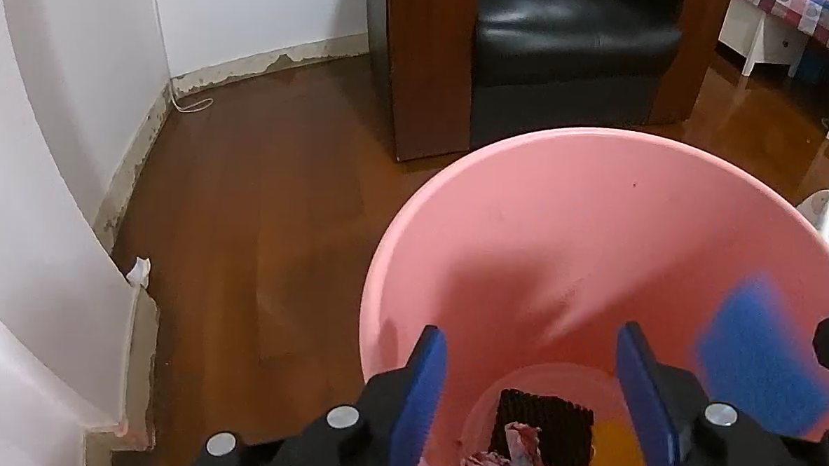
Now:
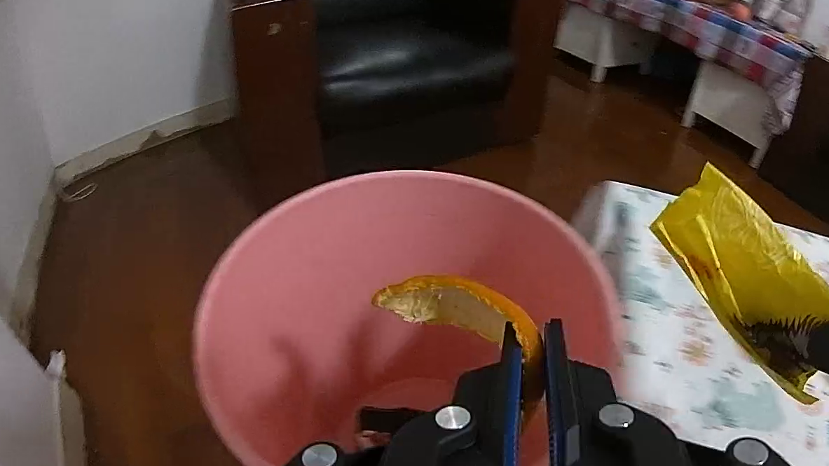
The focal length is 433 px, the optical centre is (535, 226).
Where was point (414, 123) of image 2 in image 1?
[569, 85]
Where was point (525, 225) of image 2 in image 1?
[775, 227]
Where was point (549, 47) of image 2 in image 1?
[715, 31]
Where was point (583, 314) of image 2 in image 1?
hidden
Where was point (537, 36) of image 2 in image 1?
[704, 17]
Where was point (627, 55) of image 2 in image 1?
[777, 53]
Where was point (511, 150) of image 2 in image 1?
[660, 130]
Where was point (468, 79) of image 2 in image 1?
[631, 49]
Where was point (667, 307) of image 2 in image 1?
out of view
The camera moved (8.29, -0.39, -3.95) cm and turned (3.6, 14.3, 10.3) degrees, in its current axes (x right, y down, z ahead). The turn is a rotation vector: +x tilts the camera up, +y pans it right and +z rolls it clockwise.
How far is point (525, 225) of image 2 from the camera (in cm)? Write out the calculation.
Match in image 1: (775, 227)
Lens distortion: too large to triangulate
Depth by eye: about 28.2 cm
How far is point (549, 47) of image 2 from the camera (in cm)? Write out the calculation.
Match in image 1: (715, 31)
Lens distortion: too large to triangulate
Depth by eye: about 121.4 cm
